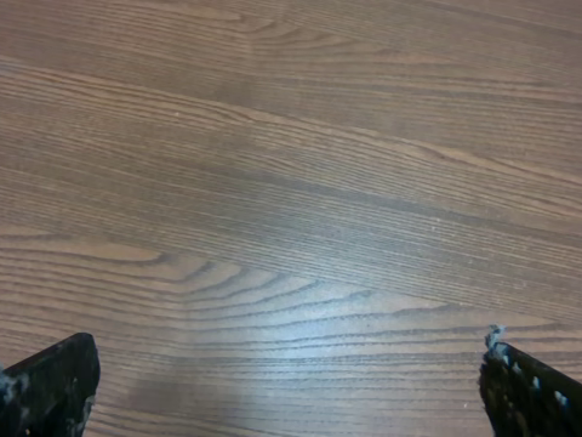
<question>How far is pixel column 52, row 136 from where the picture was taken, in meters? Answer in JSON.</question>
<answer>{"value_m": 0.361}</answer>
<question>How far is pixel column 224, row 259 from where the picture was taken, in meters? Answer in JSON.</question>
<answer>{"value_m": 0.339}</answer>
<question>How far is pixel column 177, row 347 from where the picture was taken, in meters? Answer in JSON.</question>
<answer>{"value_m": 0.310}</answer>
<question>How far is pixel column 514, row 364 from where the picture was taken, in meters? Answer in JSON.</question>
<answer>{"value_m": 0.082}</answer>
